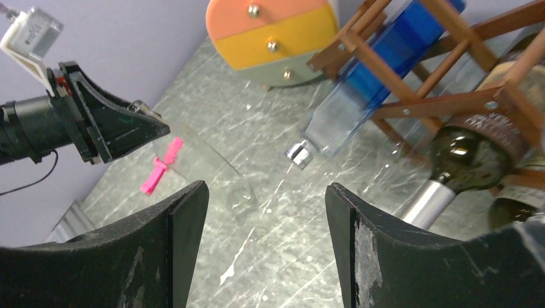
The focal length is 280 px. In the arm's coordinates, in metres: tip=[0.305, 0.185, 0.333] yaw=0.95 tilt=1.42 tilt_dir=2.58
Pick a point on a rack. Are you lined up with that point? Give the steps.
Rack: at (498, 97)
Going straight down, the gripper lands at: (359, 269)
Gap right in the picture ≈ 0.151 m
Gap up in the picture ≈ 0.082 m
Picture right, in the arm's axes = (cos(yaw), sin(yaw)) = (cos(0.95), sin(0.95)) = (0.582, 0.813)
Picture up, in the arm's axes = (-sin(yaw), cos(yaw)) = (-0.813, 0.582)
Move = gap right × picture right + gap up × picture up = 0.151 × (0.582, 0.813) + 0.082 × (-0.813, 0.582) = (0.021, 0.170) m
Goal = tip + move = (0.305, 0.185) + (0.021, 0.170) = (0.326, 0.355) m
Length of the move = √(0.021² + 0.170²) = 0.171 m
Lined up (within 0.02 m)? 0.171 ≥ 0.02, so no
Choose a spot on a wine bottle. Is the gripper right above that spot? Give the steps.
Wine bottle: at (479, 147)
Going straight down, the gripper lands at: (359, 269)
Gap right in the picture ≈ 0.146 m
Gap up in the picture ≈ 0.073 m
Picture right, in the arm's axes = (cos(yaw), sin(yaw)) = (cos(0.95), sin(0.95)) = (0.582, 0.813)
Picture up, in the arm's axes = (-sin(yaw), cos(yaw)) = (-0.813, 0.582)
Move = gap right × picture right + gap up × picture up = 0.146 × (0.582, 0.813) + 0.073 × (-0.813, 0.582) = (0.026, 0.161) m
Goal = tip + move = (0.305, 0.185) + (0.026, 0.161) = (0.331, 0.346) m
Length of the move = √(0.026² + 0.161²) = 0.163 m
Lined up (within 0.02 m)? 0.163 ≥ 0.02, so no
